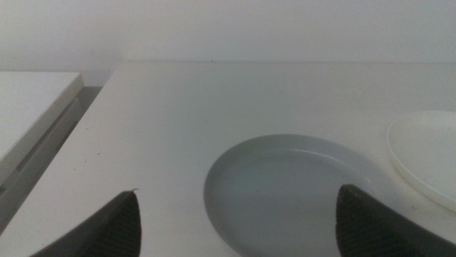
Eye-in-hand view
- To blur out the part of the white bowl at (x=427, y=157) for privacy, which half of the image should I blur, left or right?
- Right.
- If I flick the white bowl at (x=427, y=157) sideways toward whichever left-or-right border of the image is farthest, does it go right or left?
- Left.
